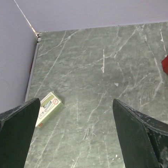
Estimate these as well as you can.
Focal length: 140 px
How far off is point x=100, y=144 from whoever took this picture in cm? Return JSON.
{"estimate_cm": 40.7}
Which would the camera see as farther away: point x=38, y=22 or the small green-and-white flat packet seen at x=49, y=106? Return JSON.
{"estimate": "point x=38, y=22"}
distance camera the dark green marbled tabletop seen at x=109, y=80
(in cm) Return JSON.
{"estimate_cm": 48.5}
